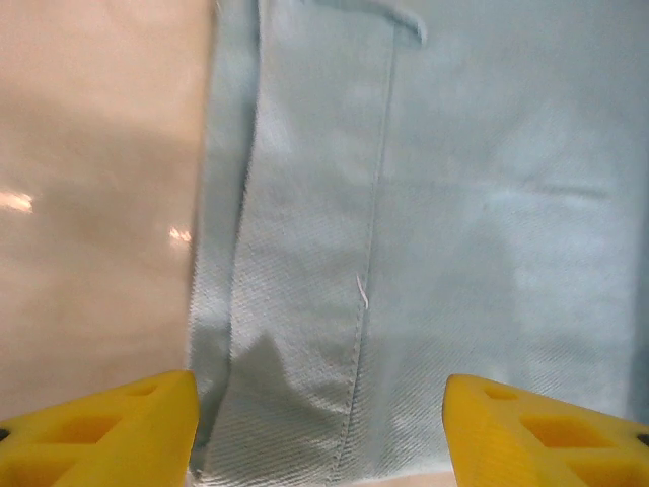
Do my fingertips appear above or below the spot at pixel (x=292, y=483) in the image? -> Above.
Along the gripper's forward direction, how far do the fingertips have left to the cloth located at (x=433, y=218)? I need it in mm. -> Approximately 65 millimetres.
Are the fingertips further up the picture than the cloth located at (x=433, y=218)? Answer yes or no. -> No.
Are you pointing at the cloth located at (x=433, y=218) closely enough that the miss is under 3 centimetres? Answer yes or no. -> No.
